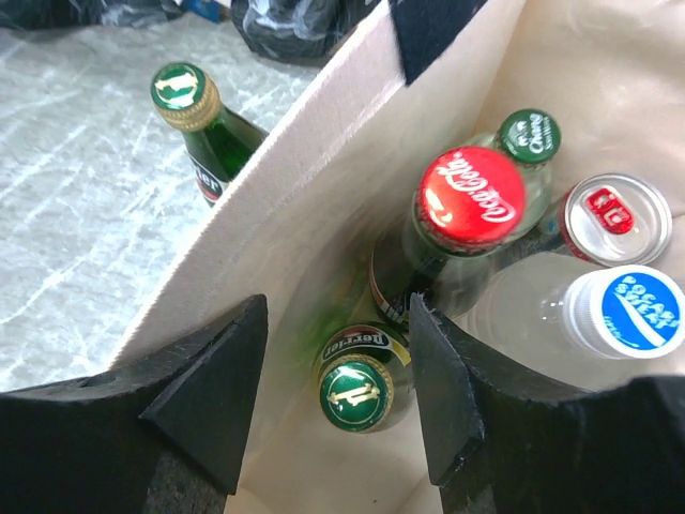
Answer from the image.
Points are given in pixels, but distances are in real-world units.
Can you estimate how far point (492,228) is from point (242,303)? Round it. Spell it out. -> eight centimetres
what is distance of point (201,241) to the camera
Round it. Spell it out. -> ten centimetres
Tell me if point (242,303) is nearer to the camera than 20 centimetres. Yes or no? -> yes
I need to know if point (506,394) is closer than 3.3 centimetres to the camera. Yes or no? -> no
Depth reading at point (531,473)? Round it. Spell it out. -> five centimetres
